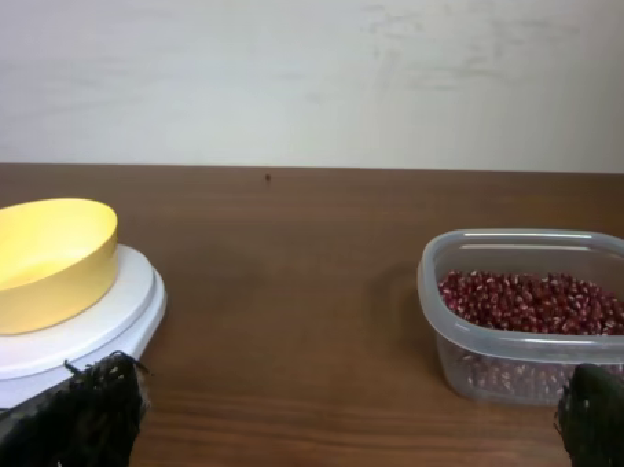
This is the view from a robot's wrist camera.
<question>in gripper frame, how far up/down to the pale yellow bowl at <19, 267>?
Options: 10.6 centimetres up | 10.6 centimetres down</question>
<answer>10.6 centimetres down</answer>
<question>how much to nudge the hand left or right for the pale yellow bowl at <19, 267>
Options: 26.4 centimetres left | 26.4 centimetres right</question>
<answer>26.4 centimetres left</answer>
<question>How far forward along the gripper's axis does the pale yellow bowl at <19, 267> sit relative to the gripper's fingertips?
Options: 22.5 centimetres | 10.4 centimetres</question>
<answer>22.5 centimetres</answer>
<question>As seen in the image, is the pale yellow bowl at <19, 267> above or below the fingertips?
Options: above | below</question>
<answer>above</answer>
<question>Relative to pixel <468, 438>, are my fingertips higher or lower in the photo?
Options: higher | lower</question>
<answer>higher</answer>
